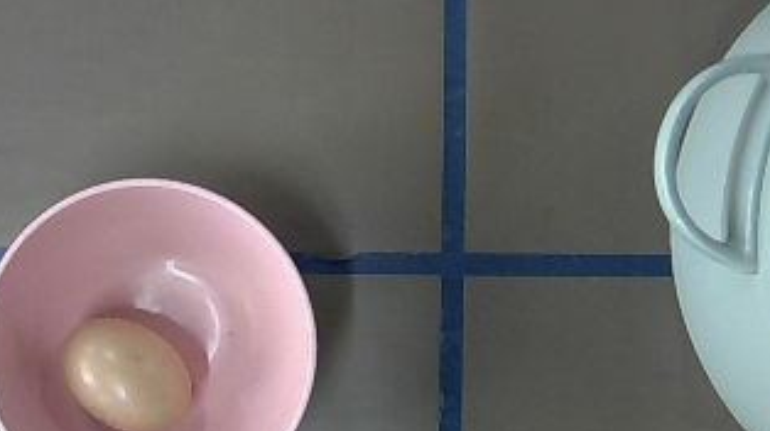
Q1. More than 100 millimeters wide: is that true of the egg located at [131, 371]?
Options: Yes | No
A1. No

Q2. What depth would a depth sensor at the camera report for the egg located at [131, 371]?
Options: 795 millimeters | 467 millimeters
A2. 467 millimeters

